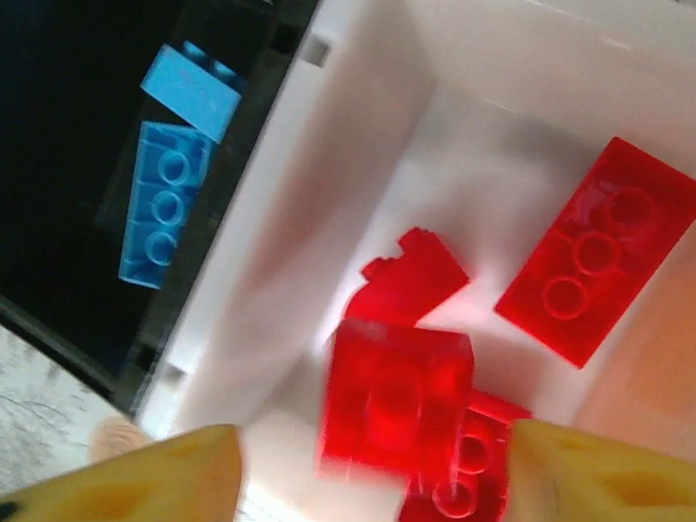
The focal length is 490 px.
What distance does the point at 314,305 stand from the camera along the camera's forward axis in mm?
178

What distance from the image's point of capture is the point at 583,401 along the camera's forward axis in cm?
16.3

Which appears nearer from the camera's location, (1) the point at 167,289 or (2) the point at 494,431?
(1) the point at 167,289

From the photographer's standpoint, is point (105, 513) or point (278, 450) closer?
point (105, 513)

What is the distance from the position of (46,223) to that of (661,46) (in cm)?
23.0

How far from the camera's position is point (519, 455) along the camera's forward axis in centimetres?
8.7

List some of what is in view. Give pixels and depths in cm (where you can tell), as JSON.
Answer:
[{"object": "blurred red lego", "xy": [397, 396]}, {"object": "black container", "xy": [55, 110], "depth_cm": 19.4}, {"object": "white container", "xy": [291, 222], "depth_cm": 13.1}]

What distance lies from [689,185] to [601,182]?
0.023 meters

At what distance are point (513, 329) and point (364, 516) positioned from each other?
0.267 ft

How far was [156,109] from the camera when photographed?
221 mm

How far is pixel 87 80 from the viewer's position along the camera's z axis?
0.200m

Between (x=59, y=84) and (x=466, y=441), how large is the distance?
0.655 feet

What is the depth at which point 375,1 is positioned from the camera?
0.113 meters

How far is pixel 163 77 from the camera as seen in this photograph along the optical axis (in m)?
0.182

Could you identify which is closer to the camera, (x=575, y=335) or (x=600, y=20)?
(x=600, y=20)

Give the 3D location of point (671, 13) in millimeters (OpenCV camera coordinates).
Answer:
(64, -49, 91)

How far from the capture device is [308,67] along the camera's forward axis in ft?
0.379

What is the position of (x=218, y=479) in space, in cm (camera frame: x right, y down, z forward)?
(-2.2, 3.7, 8.3)
